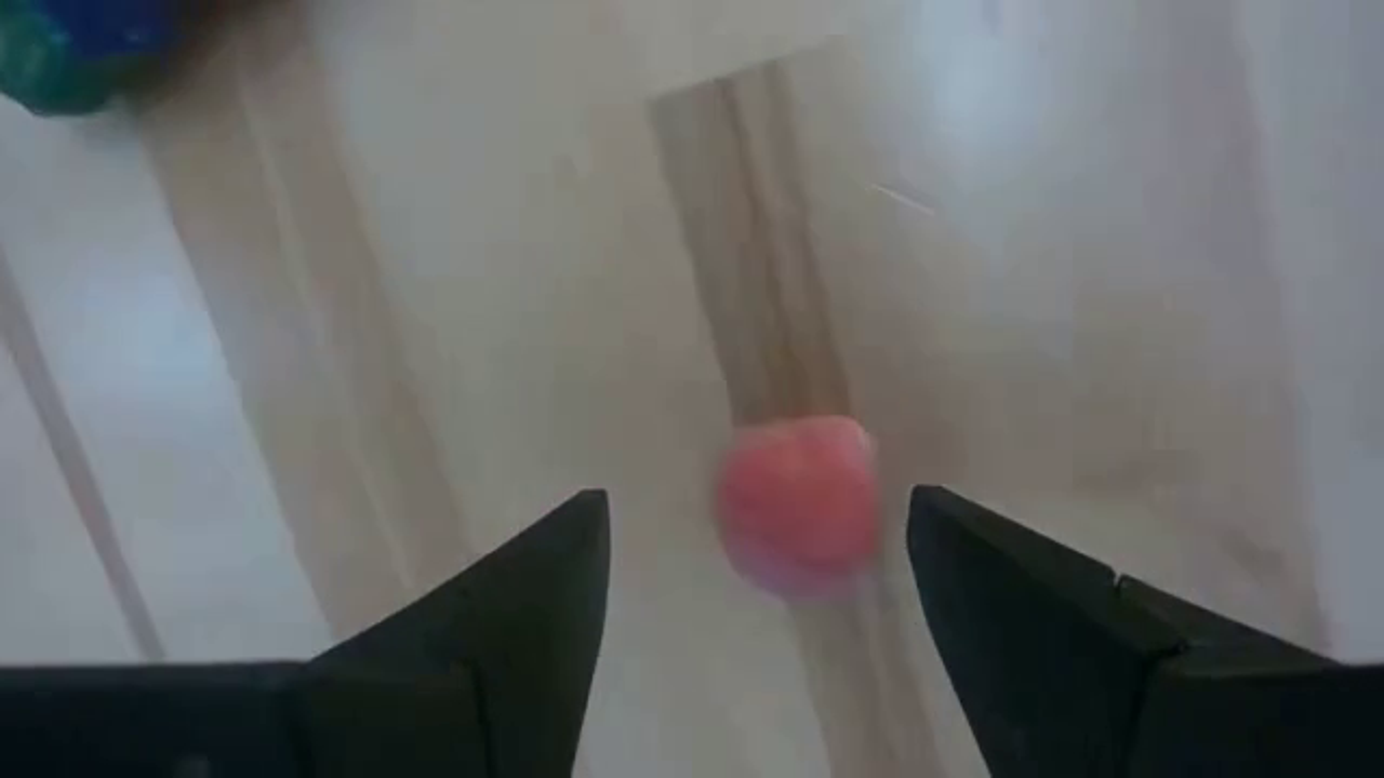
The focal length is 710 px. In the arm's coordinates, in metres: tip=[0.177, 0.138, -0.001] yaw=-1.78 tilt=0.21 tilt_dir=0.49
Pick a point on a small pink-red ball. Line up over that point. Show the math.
Small pink-red ball: at (799, 502)
Going straight down, the gripper lands at: (766, 486)
Offset right in the image ≈ 0.006 m
Offset up in the image ≈ -0.003 m
Image right, in the arm's axes = (cos(yaw), sin(yaw)) = (cos(-1.78), sin(-1.78)) = (-0.208, -0.978)
Image up, in the arm's axes = (-sin(yaw), cos(yaw)) = (0.978, -0.208)
Move = offset right · image right + offset up · image up = 0.006 · (-0.208, -0.978) + (-0.003) · (0.978, -0.208) = (-0.004, -0.005) m
Target = tip + move = (0.177, 0.138) + (-0.004, -0.005) = (0.173, 0.133) m
Length of the move = √((-0.004)² + (-0.005)²) = 0.006 m
Lined up already (within 0.02 m)? 0.006 < 0.02, so yes
